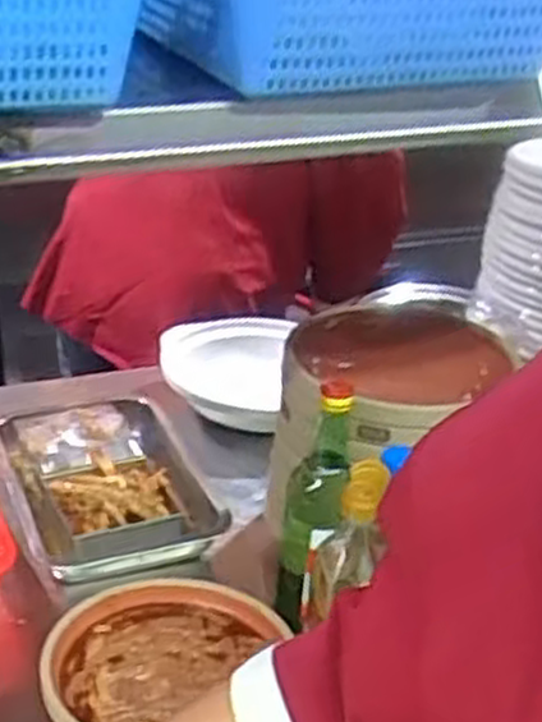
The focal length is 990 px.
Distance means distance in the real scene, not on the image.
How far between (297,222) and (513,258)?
398 mm

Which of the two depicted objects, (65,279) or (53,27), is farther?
(65,279)

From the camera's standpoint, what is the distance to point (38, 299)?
1.725 meters

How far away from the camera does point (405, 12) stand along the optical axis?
0.536 m

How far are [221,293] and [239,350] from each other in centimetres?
31.7

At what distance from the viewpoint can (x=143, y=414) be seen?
1264mm

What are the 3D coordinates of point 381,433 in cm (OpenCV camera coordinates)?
(10.1, 7.0, 93.3)

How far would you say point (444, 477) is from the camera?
341mm

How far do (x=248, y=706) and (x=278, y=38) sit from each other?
0.328 m

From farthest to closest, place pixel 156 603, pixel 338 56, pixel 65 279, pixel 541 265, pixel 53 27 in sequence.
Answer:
pixel 65 279 > pixel 541 265 > pixel 156 603 > pixel 338 56 > pixel 53 27

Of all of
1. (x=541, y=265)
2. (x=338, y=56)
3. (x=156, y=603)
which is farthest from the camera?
(x=541, y=265)

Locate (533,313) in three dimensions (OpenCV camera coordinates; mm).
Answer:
(383, -62, 1541)

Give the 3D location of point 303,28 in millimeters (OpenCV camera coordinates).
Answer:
(14, -157, 517)

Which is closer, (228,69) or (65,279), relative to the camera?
(228,69)

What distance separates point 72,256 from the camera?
166.8 centimetres

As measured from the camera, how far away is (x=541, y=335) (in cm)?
152.9

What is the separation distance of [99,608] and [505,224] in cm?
91.0

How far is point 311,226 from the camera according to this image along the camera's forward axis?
180.1cm

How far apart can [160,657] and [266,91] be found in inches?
20.44

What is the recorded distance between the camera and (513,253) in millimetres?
1535

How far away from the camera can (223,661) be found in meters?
0.856

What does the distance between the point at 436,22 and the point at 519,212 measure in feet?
3.318
